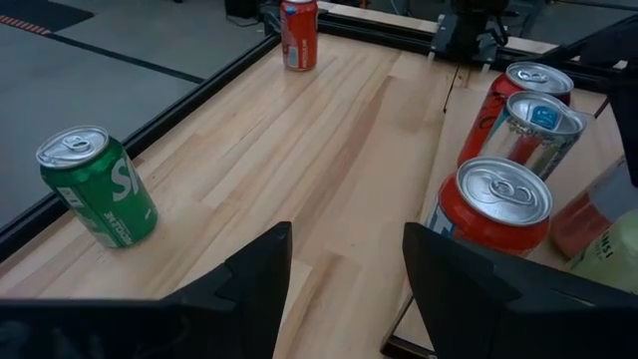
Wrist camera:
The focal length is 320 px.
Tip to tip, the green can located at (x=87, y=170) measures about 13 centimetres.
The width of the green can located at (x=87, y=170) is 7 centimetres.
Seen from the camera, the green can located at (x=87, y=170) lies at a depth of 27 centimetres.
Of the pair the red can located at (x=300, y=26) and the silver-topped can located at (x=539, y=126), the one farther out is the red can.
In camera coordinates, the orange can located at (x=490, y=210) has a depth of 18 centimetres.
